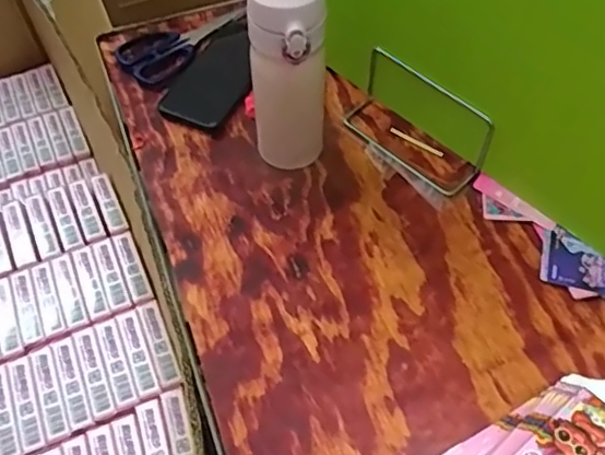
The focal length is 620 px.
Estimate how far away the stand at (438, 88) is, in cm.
61.5
